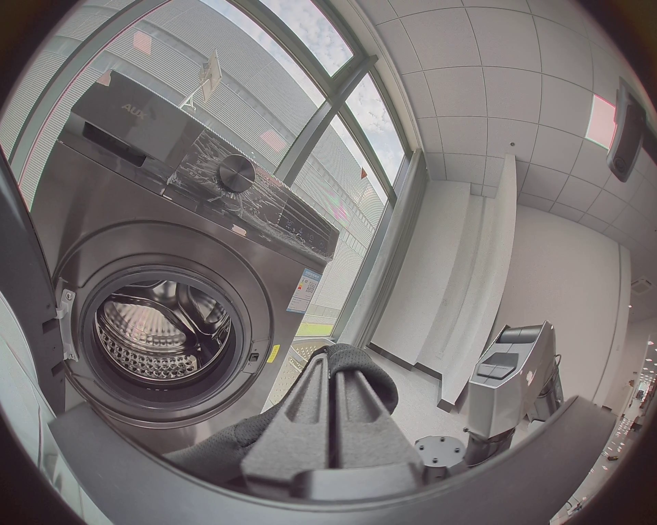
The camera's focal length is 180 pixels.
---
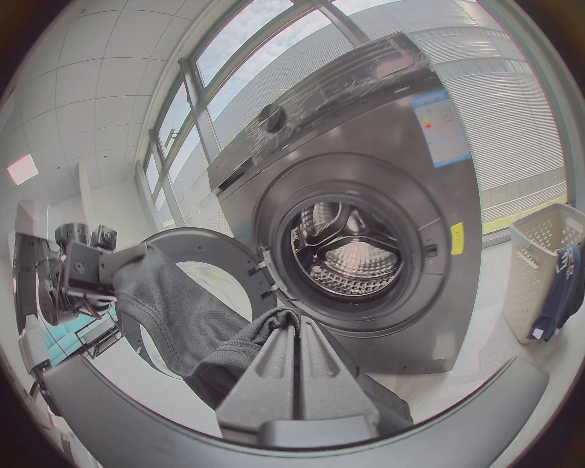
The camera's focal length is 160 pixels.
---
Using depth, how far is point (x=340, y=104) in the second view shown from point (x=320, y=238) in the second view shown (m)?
Estimated: 0.52 meters.
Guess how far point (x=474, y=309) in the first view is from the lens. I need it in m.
1.87 meters.
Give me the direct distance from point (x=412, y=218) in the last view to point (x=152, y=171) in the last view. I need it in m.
They're about 3.85 meters apart.
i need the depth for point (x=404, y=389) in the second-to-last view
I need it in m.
Approximately 1.36 meters.
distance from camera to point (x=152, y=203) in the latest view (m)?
I'd say 2.62 meters.
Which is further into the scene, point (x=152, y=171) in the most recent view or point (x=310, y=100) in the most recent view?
The farther one is point (x=152, y=171) in the most recent view.
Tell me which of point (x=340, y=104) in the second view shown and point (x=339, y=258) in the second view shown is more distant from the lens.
It's point (x=339, y=258) in the second view shown.
